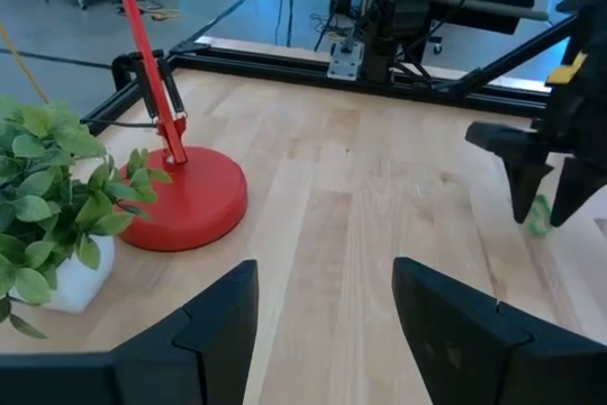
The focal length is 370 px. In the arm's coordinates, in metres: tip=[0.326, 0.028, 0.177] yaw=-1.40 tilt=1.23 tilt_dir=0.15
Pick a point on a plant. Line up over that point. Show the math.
Plant: at (10, 223)
Going straight down, the gripper lands: below the picture
Gap right in the picture: about -0.171 m
Gap up in the picture: about 0.085 m
Picture right, in the arm's axes = (cos(yaw), sin(yaw)) = (cos(-1.40), sin(-1.40)) = (0.170, -0.985)
Picture up, in the arm's axes = (-sin(yaw), cos(yaw)) = (0.985, 0.170)
Move = gap right * picture right + gap up * picture up = -0.171 * (0.170, -0.985) + 0.085 * (0.985, 0.170) = (0.055, 0.183) m
Target = tip + move = (0.326, 0.028) + (0.055, 0.183) = (0.381, 0.211) m
Distance to move = sqrt(0.055^2 + 0.183^2) = 0.191 m
Lined up before moving (within 0.02 m)? 0.191 >= 0.02, so no
